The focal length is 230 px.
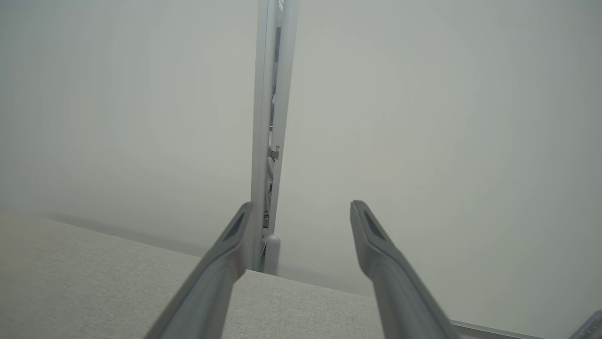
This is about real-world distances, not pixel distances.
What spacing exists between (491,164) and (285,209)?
47.8cm

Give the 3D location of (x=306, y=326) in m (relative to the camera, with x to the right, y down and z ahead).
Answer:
(0.010, 0.209, 0.305)

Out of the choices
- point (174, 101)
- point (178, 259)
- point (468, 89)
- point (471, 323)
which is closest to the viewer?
point (178, 259)

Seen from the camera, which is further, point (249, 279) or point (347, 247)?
point (347, 247)

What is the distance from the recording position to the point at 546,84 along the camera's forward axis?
0.419 m

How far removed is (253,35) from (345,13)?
0.188 metres

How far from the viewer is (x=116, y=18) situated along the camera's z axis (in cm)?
47.8

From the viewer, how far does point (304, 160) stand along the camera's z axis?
1.813ft

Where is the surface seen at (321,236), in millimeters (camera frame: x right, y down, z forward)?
(58, 180, 618)

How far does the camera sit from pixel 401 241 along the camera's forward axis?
1.904 feet

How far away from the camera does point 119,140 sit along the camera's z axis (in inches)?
22.85

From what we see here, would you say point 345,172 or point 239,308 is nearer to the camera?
point 239,308

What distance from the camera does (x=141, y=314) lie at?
0.276m

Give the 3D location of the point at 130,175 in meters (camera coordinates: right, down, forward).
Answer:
(-0.454, 0.018, 0.614)

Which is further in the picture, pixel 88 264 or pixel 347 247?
pixel 347 247

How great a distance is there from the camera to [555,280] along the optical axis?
21.59 inches

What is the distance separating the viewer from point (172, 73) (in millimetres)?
509

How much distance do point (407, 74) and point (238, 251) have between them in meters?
0.491

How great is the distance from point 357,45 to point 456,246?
0.522m

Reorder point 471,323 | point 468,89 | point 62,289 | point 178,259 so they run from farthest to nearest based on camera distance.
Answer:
point 471,323
point 468,89
point 178,259
point 62,289

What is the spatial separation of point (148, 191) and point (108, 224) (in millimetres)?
204

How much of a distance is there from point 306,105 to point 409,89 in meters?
0.212

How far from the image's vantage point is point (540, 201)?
0.493m
